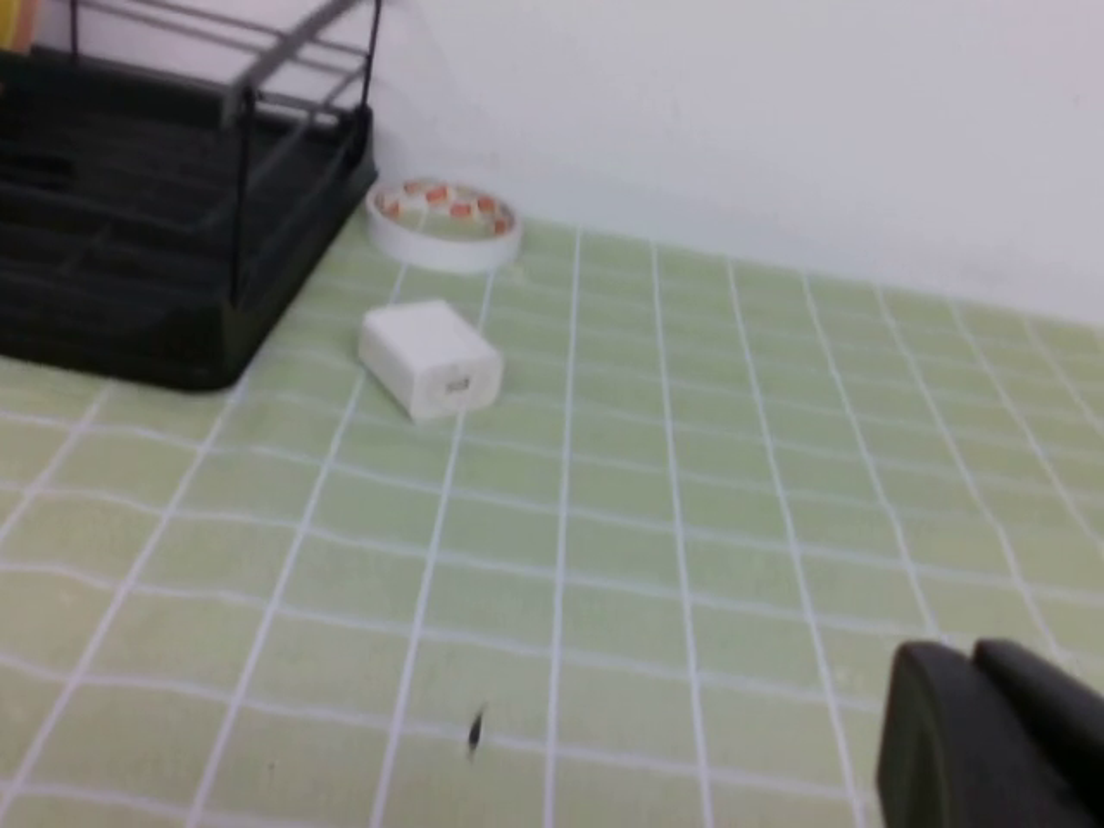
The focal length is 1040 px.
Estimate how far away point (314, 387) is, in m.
0.48
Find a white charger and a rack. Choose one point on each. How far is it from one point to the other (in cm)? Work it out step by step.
White charger: at (435, 363), depth: about 46.3 cm
Rack: at (175, 206), depth: about 55.1 cm
Offset in the image plane: about 17.0 cm
Depth offset = 55.1 - 46.3 = 8.8 cm
Straight-line distance = sqrt(offset in the image plane^2 + depth offset^2) = sqrt(17.0^2 + 8.8^2) = 19.1 cm
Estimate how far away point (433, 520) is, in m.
0.41
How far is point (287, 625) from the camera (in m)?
0.35
